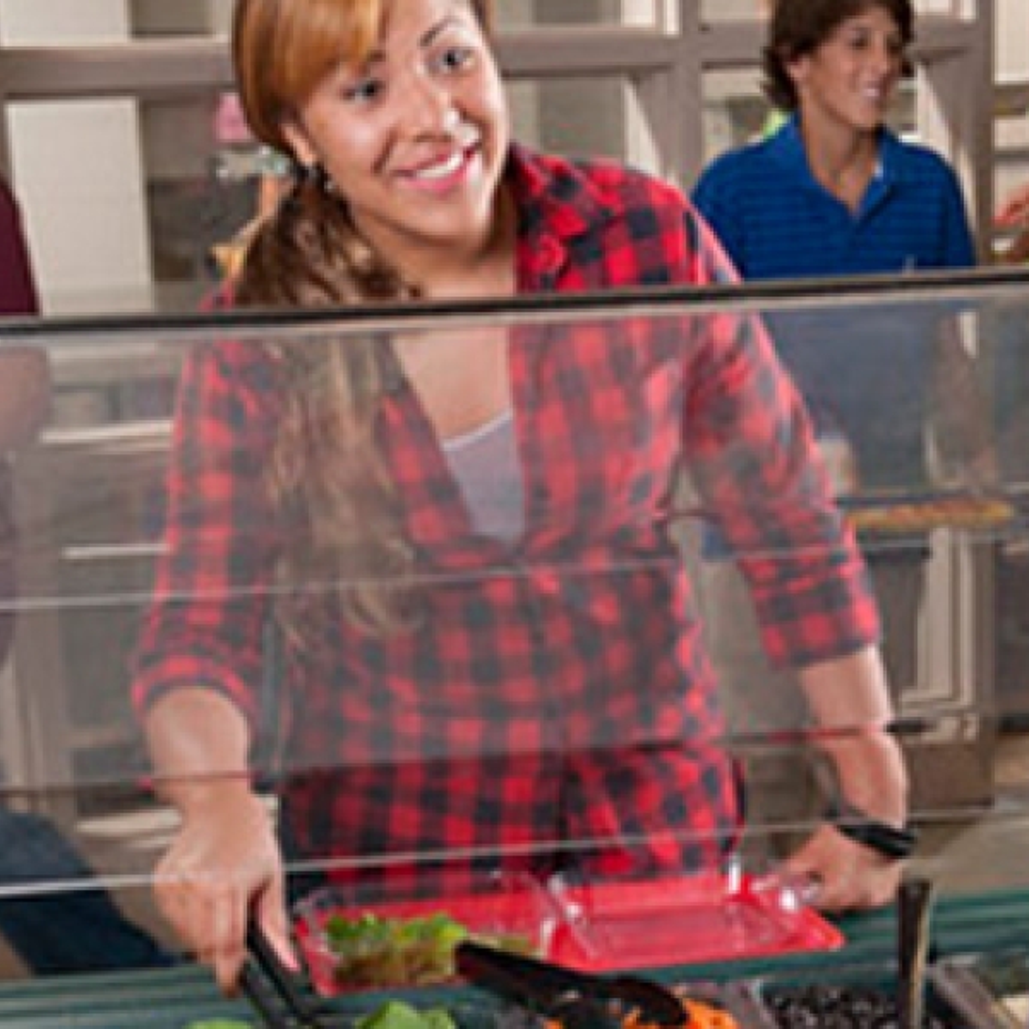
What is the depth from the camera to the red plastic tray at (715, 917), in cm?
238.4
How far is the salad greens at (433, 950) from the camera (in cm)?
233.4
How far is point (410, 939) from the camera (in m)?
2.348
